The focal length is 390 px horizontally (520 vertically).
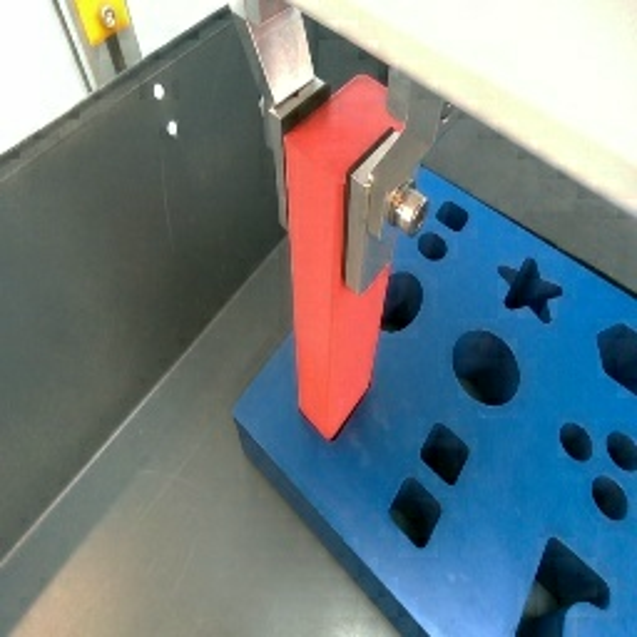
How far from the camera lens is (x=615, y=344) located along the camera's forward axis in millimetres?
272

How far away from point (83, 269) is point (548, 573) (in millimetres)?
313

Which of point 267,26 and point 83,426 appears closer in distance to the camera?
point 267,26

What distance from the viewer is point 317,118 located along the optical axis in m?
0.122

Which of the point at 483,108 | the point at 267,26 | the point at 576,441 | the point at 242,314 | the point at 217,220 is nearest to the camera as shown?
the point at 483,108

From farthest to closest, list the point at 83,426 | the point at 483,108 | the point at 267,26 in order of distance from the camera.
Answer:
the point at 83,426 → the point at 267,26 → the point at 483,108

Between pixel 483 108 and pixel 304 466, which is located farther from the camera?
pixel 304 466

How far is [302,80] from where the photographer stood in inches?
4.71

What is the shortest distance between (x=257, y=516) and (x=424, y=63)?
235 millimetres

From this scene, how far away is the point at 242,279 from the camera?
0.344m

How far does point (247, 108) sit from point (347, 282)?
203 mm

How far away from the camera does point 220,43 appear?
0.265 metres

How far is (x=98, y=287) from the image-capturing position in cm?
25.0

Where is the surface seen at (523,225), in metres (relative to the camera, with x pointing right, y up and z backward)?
(0.200, 0.066, -0.364)

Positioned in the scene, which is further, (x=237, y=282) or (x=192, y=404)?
(x=237, y=282)

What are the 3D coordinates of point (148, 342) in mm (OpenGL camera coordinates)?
(-122, -13, -288)

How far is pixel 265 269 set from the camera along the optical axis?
0.353 metres

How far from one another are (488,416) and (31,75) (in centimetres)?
33.1

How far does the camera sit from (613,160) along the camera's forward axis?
0.206ft

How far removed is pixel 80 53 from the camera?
25.7cm

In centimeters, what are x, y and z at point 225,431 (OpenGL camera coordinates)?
(-6.3, -6.2, -28.5)

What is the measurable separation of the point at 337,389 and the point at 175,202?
0.538ft

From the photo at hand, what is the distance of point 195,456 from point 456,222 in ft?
0.819
